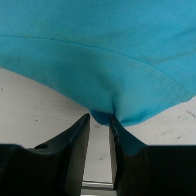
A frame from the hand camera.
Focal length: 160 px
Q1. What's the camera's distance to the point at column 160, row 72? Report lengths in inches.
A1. 5.2

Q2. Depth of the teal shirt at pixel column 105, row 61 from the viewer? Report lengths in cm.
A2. 12.7

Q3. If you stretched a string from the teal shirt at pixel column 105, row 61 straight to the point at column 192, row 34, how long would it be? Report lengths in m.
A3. 0.069

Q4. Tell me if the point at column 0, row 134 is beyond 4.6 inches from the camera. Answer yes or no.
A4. Yes

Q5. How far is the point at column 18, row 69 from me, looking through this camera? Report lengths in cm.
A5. 13.0

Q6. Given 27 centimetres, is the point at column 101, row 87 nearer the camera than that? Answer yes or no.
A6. Yes

